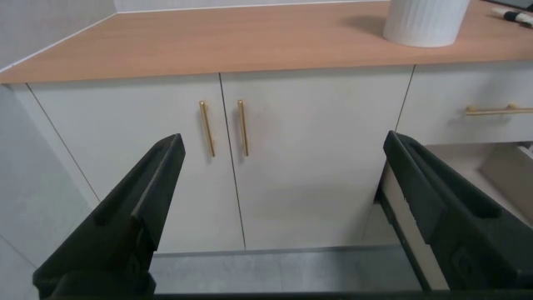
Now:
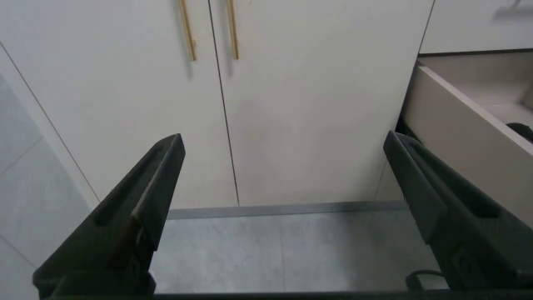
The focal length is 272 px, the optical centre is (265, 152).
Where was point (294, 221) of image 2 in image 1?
[292, 258]
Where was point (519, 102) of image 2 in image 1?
[478, 169]
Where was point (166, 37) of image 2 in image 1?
[191, 139]
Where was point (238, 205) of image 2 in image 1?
[245, 249]
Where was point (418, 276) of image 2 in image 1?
out of view
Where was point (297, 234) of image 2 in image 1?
[295, 271]
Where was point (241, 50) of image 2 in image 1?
[251, 147]
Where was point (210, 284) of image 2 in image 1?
out of view
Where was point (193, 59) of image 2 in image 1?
[212, 153]
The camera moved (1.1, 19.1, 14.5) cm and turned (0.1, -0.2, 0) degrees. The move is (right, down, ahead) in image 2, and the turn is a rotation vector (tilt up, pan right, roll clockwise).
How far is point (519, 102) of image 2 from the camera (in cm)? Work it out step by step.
Same point in image 1: (478, 169)
Lens distortion: too large to triangulate
Depth ≈ 69.2 cm
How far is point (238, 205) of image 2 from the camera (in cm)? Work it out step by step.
Same point in image 1: (245, 249)
Lens distortion: small
Corrected for the turn = (245, 249) rotated by (-0.1, 0.2, 0) degrees = (246, 250)
Parallax in y = 250 - 205 = 45 px
Pixels from centre = 250 - 152 = 98 px
Depth = (focal length × move down - pixels from centre × move ahead) / parallax = (272 × 19.1 - 98 × 14.5) / 45 = (5195.2 - 1421) / 45 = 3774.2 / 45 = 83.9 cm
